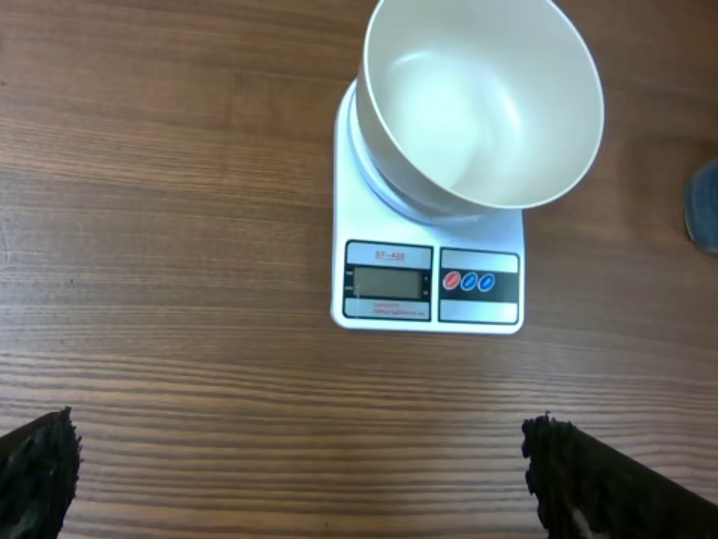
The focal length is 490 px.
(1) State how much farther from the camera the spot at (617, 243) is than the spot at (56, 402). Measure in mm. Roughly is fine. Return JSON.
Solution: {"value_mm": 164}
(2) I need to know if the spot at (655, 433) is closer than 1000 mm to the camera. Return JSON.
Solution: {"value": true}
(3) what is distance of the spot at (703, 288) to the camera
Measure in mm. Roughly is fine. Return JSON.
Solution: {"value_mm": 472}
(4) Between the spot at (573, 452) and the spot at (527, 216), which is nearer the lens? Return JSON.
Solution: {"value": "spot at (573, 452)"}
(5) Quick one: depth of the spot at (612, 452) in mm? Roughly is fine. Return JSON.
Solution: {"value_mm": 82}
